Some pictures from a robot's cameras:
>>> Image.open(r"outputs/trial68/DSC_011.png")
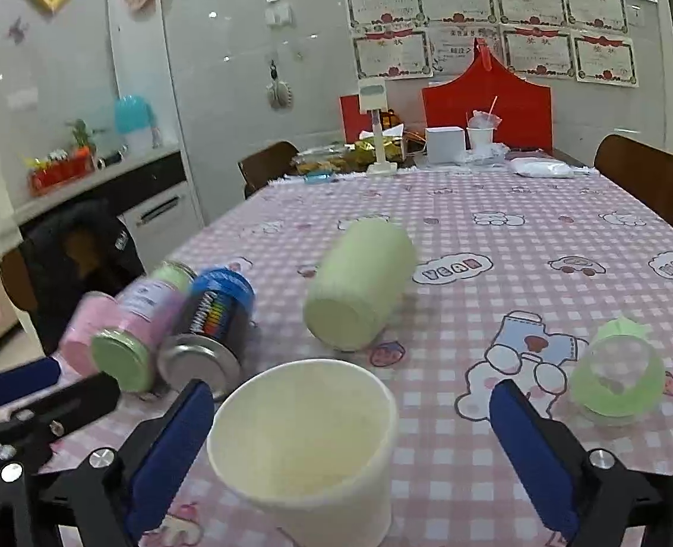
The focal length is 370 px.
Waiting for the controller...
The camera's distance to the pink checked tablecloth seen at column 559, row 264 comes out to 14.3 in.
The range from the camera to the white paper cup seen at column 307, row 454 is 6.1 in.
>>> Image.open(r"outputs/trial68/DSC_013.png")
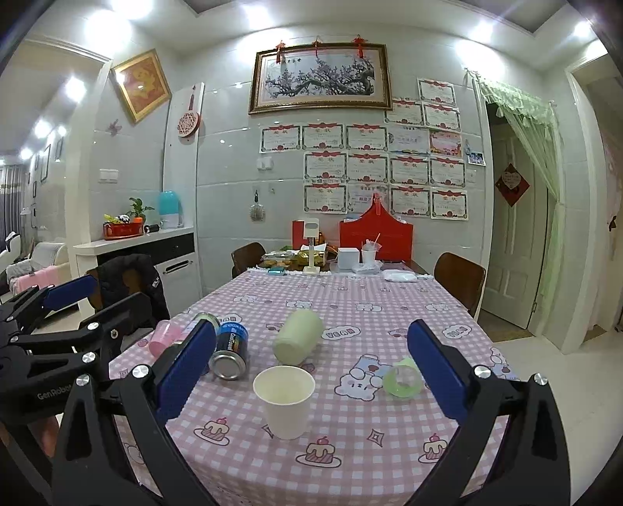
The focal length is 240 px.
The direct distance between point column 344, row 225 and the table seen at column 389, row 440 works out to 45.8 in.
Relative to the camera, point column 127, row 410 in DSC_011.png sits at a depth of 10.3 in.
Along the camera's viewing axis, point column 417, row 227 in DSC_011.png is 20.2 in out.
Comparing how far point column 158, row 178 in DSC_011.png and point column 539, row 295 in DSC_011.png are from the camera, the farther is point column 158, row 178 in DSC_011.png.
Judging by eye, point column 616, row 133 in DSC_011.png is 40.3 in from the camera.
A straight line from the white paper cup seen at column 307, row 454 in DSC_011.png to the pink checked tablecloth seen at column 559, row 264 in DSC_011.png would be 13.9 in long.
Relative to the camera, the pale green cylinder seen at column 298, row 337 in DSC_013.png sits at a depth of 16.2 in.
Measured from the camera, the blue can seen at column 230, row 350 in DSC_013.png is 14.0 in away.
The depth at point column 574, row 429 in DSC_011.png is 7.2 in.
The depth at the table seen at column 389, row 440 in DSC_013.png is 9.3 in.
